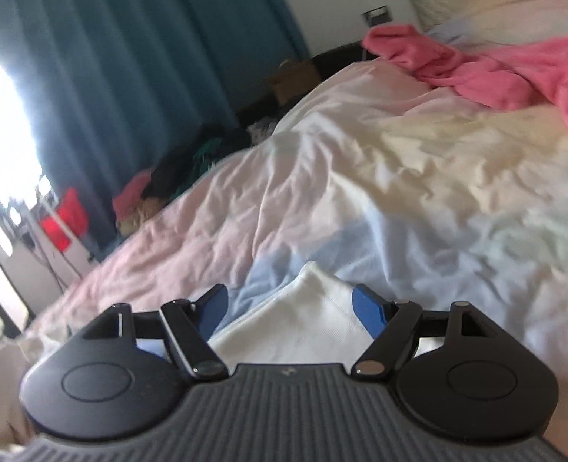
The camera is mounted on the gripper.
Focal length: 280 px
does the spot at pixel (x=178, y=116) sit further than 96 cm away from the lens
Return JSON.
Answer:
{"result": true}
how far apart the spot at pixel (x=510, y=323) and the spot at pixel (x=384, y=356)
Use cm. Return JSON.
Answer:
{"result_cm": 15.7}
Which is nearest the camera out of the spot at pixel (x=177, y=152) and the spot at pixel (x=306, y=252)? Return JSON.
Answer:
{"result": "spot at pixel (x=306, y=252)"}
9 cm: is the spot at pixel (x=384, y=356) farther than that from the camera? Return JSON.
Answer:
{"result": false}
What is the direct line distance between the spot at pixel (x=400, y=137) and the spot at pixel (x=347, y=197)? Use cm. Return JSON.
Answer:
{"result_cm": 15.4}
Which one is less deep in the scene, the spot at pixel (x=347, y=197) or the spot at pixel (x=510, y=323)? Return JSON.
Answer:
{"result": "spot at pixel (x=510, y=323)"}
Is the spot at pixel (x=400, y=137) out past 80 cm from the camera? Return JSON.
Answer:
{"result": false}
